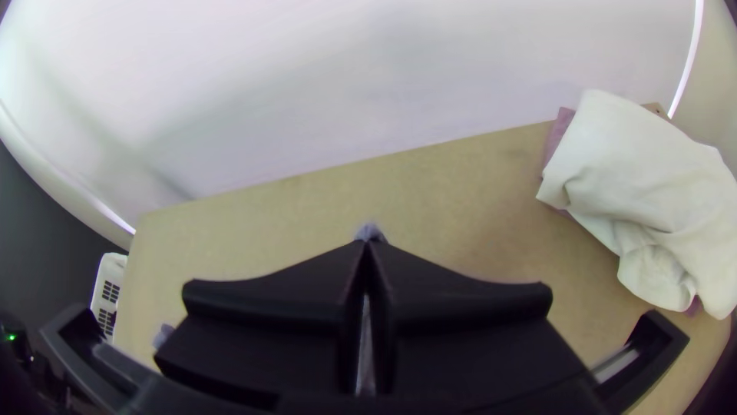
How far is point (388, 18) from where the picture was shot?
0.275 m

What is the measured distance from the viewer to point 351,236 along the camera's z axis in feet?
0.955

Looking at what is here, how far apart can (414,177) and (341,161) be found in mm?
203

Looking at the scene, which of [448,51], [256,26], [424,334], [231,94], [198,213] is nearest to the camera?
[424,334]

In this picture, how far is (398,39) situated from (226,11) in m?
0.226

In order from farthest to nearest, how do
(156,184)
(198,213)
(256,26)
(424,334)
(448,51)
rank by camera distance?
1. (156,184)
2. (198,213)
3. (448,51)
4. (256,26)
5. (424,334)

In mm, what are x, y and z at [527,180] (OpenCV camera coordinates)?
(172, 5, 250)

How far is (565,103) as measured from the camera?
1.134ft

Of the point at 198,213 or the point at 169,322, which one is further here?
the point at 198,213

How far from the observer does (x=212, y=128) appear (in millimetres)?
411

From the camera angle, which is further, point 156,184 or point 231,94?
point 156,184

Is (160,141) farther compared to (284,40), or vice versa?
(160,141)

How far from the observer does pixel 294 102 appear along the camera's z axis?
37.7 cm

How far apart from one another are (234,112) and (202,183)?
264mm

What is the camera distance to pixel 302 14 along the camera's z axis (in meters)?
0.267

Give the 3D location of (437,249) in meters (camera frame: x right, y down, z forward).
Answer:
(0.067, 0.072, 0.249)

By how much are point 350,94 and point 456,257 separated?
26.1cm

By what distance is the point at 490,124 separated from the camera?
15.69 inches

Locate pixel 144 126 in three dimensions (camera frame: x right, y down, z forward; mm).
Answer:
(-461, -102, 387)

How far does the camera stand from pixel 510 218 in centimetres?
23.6

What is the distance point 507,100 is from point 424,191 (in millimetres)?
216

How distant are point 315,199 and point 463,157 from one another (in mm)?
194

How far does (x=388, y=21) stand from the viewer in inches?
10.95
